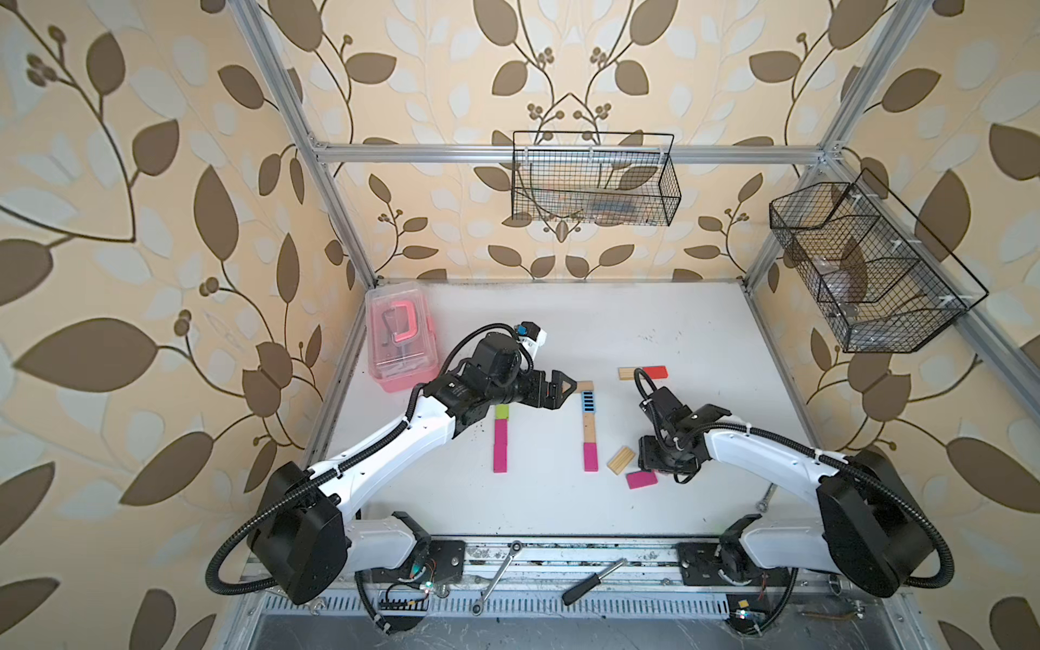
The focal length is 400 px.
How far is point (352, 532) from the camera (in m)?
0.52
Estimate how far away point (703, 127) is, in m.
0.90
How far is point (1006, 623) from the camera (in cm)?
59.8
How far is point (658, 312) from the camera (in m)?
1.16
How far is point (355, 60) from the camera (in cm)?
80.5
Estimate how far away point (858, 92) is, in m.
0.82
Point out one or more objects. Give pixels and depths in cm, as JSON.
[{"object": "blue striped block", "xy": [589, 401], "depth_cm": 95.6}, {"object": "natural wood block upright", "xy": [589, 418], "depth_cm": 93.5}, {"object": "pink plastic storage box", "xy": [402, 349], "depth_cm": 96.9}, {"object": "black handled screwdriver", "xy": [582, 587], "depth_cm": 72.1}, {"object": "silver wrench on rail", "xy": [476, 608], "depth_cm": 70.2}]
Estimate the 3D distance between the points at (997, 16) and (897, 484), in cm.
79.9
